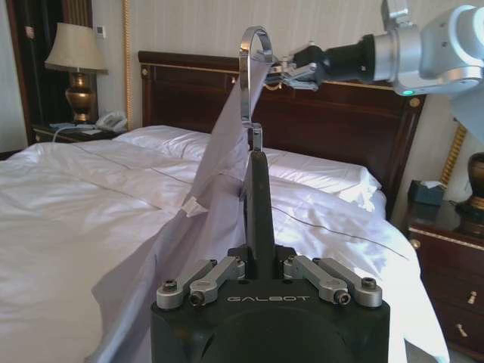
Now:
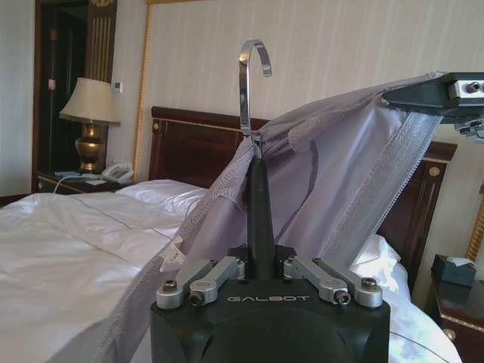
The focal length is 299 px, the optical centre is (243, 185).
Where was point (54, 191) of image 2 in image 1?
[54, 141]
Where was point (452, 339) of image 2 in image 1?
[417, 248]
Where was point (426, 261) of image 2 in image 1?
[404, 186]
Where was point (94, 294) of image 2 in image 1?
[107, 221]
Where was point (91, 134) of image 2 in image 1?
[80, 84]
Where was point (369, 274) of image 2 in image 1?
[349, 198]
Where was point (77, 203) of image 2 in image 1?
[78, 149]
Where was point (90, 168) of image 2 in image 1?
[84, 118]
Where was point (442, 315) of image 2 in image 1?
[410, 228]
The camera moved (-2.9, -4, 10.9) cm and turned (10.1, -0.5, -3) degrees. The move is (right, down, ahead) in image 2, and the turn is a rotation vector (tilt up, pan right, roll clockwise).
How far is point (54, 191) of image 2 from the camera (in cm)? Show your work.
Match in image 1: (54, 141)
Lens distortion: small
With the camera's turn undone = (54, 141) rotated by (-10.1, 0.5, 3) degrees = (61, 185)
Shift in x = 61 − 54 = 7 px, too small to triangulate
Estimated depth ≈ 206.9 cm
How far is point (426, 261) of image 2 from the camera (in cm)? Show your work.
Match in image 1: (404, 186)
Lens distortion: small
With the camera's turn undone = (404, 186) rotated by (-10.1, 0.5, 3) degrees = (409, 248)
Shift in x = 409 − 426 = -17 px
Pixels from centre = 409 − 243 = 166 px
Depth = (focal length × move right − pixels from centre × move ahead) / shift = (299 × (-2.9) − 166 × 10.9) / (-17) = (-867.1 − 1809.4) / (-17) = -2676.5 / (-17) = 157.4 cm
